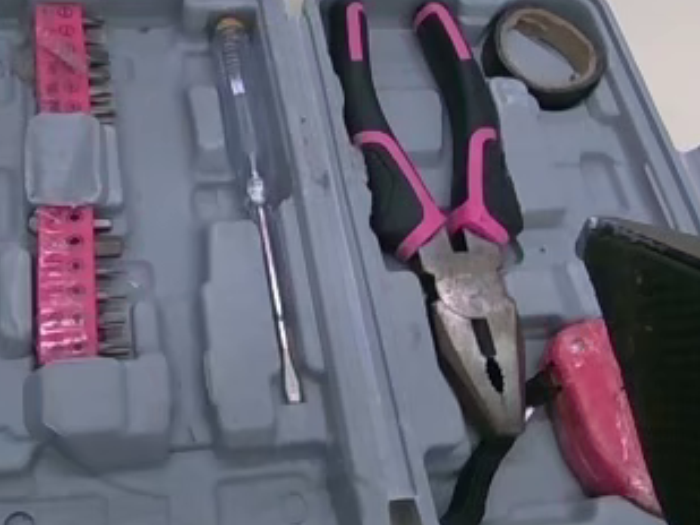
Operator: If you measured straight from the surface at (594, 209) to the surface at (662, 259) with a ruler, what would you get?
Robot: roughly 22.3 cm
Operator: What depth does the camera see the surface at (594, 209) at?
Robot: roughly 30.7 cm
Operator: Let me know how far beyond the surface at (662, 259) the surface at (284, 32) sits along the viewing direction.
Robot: roughly 20.2 cm
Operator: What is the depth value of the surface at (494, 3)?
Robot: roughly 32.7 cm
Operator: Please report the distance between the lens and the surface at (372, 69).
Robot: roughly 30.6 cm
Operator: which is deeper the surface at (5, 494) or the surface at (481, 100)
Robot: the surface at (481, 100)
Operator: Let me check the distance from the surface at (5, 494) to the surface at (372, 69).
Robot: roughly 18.0 cm
